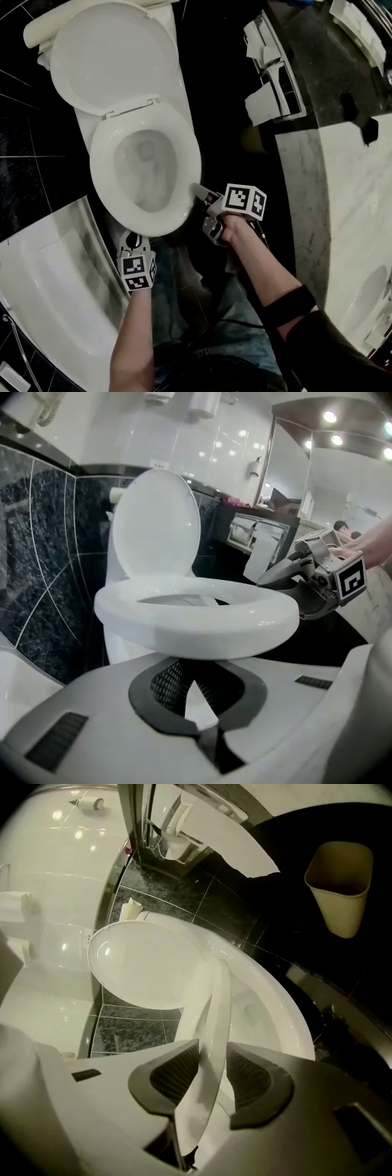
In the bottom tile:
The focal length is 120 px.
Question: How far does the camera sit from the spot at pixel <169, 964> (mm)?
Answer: 438 millimeters

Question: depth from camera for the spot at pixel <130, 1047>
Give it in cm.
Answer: 53.5 centimeters

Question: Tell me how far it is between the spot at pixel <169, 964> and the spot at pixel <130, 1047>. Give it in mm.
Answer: 492 millimeters

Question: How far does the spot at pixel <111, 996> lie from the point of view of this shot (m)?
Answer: 0.683 meters

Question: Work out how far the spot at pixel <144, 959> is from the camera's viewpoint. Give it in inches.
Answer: 16.5 inches

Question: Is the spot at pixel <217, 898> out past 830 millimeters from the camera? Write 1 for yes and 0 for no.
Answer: 0

